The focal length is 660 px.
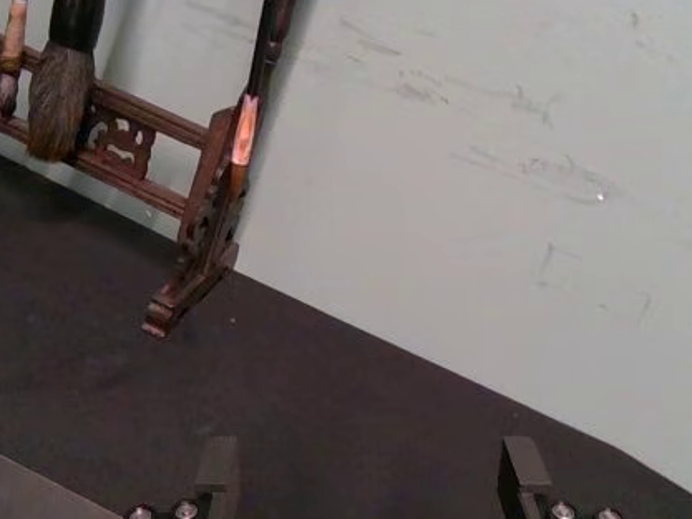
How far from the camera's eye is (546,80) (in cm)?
35.5

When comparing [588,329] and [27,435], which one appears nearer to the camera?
[27,435]

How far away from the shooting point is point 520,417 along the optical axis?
415mm

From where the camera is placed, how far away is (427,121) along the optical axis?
381mm

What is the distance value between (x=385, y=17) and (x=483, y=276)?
164 mm

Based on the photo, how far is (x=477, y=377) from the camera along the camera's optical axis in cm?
42.9

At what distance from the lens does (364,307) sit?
1.427 ft

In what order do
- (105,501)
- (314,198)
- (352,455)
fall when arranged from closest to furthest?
(105,501) < (352,455) < (314,198)

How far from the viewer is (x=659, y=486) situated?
1.322 feet

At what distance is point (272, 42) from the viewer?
0.333 meters

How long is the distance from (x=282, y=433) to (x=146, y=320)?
102mm

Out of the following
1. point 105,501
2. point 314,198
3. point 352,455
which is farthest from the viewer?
point 314,198

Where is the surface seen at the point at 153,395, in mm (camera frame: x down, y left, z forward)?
(68, 96, 326)

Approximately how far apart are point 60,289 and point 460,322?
24.3 cm

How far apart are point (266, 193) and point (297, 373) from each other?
4.78 inches

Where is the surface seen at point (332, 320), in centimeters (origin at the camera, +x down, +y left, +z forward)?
(4.1, 0.9, 43.8)

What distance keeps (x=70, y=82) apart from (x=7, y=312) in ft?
0.417

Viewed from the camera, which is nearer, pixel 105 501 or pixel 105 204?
pixel 105 501

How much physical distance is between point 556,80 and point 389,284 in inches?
6.27

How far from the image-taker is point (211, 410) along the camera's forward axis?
33.2 cm

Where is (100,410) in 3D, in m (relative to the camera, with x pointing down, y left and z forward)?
(0.071, 0.116, 0.306)

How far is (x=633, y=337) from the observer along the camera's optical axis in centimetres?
39.1

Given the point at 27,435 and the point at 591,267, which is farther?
the point at 591,267
